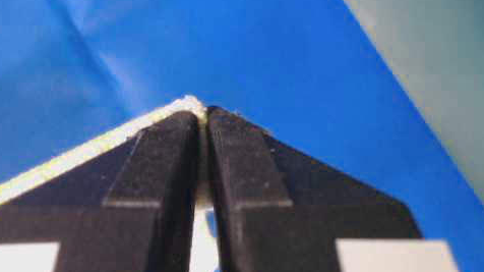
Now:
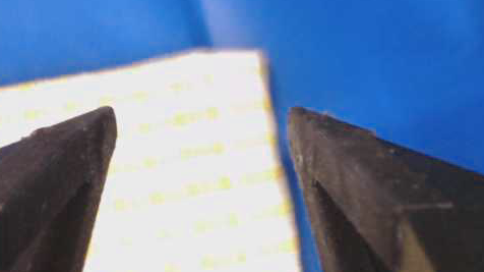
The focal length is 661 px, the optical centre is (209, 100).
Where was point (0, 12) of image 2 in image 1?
out of view
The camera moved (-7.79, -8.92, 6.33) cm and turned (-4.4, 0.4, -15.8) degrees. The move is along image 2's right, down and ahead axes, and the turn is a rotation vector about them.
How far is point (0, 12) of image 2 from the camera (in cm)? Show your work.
Same point in image 1: out of view, so can't triangulate
Depth ~ 27.4 cm
